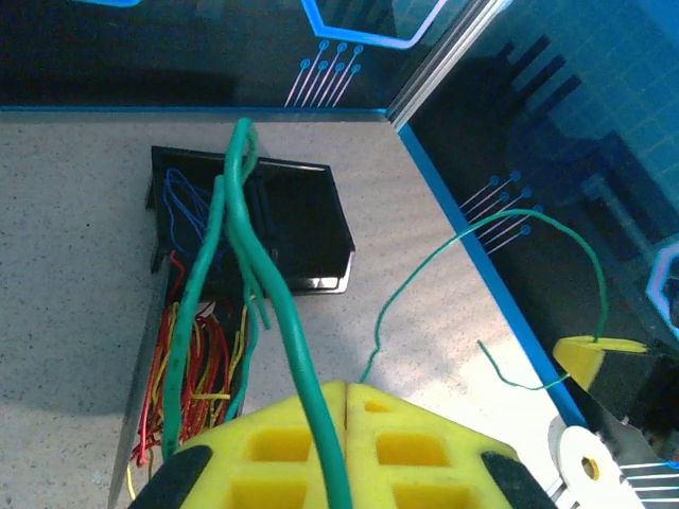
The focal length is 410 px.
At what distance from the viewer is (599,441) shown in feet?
2.283

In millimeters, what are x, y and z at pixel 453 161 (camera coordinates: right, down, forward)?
(234, -189, 845)

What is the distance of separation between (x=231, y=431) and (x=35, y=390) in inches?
16.73

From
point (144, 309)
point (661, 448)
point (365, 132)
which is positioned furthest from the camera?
point (365, 132)

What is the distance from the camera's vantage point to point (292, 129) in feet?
2.357

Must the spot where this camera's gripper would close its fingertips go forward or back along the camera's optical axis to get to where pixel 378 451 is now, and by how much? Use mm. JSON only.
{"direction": "back", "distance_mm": 26}

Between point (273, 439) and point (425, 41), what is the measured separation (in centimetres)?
83.1

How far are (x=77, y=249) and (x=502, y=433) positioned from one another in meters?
0.629

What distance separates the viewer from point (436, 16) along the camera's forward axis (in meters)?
0.716

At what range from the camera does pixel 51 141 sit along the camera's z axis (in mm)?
504

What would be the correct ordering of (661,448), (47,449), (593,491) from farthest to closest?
1. (593,491)
2. (47,449)
3. (661,448)

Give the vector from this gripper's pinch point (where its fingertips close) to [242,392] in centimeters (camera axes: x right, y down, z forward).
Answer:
(-6.8, 6.2, 19.2)

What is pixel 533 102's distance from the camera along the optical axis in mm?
698

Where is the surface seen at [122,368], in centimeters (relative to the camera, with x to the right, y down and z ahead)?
(-22.5, 11.9, 42.6)

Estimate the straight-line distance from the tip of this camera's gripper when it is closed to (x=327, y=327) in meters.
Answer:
0.478

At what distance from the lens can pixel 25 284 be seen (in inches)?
16.54

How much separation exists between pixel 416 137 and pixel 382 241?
329 mm

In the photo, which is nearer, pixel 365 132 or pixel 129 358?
pixel 129 358

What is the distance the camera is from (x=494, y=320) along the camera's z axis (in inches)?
28.88

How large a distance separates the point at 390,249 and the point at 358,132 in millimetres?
261

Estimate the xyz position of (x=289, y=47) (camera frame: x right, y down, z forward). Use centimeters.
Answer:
(-7.8, -31.9, 63.4)

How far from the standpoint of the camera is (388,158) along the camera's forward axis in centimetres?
81.0

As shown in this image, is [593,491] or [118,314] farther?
[593,491]

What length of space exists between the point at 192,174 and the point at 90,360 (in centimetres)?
24.2

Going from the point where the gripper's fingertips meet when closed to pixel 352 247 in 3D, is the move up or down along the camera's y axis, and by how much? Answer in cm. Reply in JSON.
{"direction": "up", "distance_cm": 4.3}

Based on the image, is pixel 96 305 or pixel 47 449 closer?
pixel 47 449

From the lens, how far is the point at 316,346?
54.4 cm
